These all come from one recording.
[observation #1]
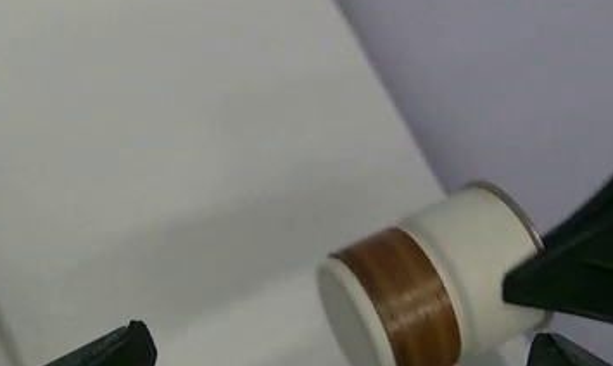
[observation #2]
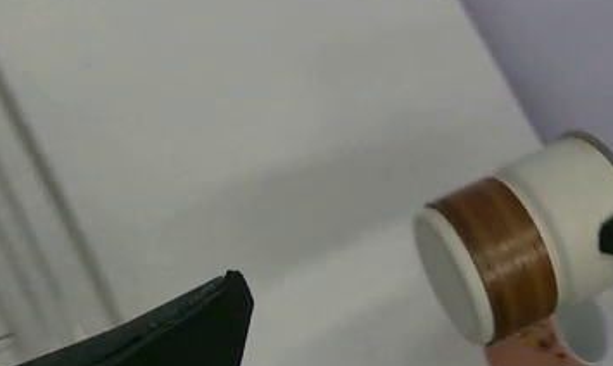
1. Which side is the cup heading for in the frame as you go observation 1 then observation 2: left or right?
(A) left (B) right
B
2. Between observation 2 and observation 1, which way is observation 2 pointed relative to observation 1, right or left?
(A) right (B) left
B
